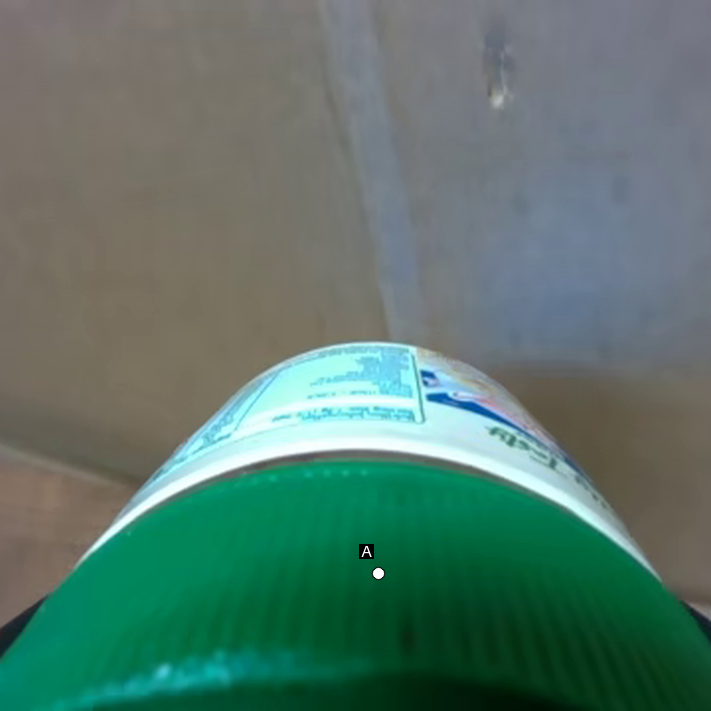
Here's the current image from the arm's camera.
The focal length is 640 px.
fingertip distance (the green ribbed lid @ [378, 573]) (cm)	4.1
